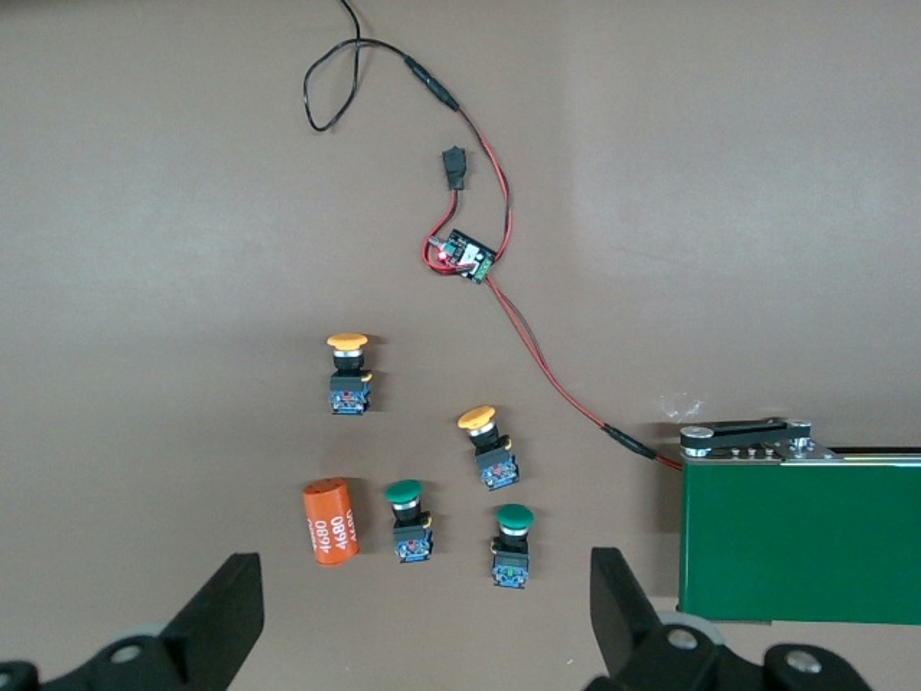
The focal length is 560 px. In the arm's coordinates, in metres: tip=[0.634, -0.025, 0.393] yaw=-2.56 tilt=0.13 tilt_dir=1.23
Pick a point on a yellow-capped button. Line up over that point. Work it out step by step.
Yellow-capped button: at (475, 418)
Where the gripper would land: (497, 346)
Error right in the image ≈ -0.020 m
Error up in the image ≈ -0.067 m
Image right, in the arm's axes = (cos(yaw), sin(yaw)) = (cos(-2.56), sin(-2.56)) = (-0.836, -0.549)
Image up, in the arm's axes = (-sin(yaw), cos(yaw)) = (0.549, -0.836)
Move = error right · image right + error up · image up = -0.020 · (-0.836, -0.549) + (-0.067) · (0.549, -0.836) = (-0.020, 0.067) m
New position = tip + move = (0.634, -0.025) + (-0.020, 0.067) = (0.614, 0.042) m
Length of the move = √((-0.020)² + 0.067²) = 0.070 m
Already lined up (within 0.02 m)? 0.070 ≥ 0.02, so no
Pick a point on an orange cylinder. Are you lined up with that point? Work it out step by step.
Orange cylinder: at (327, 504)
Where the gripper would land: (497, 346)
Error right in the image ≈ -0.170 m
Error up in the image ≈ -0.155 m
Image right, in the arm's axes = (cos(yaw), sin(yaw)) = (cos(-2.56), sin(-2.56)) = (-0.836, -0.549)
Image up, in the arm's axes = (-sin(yaw), cos(yaw)) = (0.549, -0.836)
Move = error right · image right + error up · image up = -0.170 · (-0.836, -0.549) + (-0.155) · (0.549, -0.836) = (0.057, 0.223) m
New position = tip + move = (0.634, -0.025) + (0.057, 0.223) = (0.691, 0.198) m
Length of the move = √(0.057² + 0.223²) = 0.230 m
Lined up (within 0.02 m)? 0.230 ≥ 0.02, so no
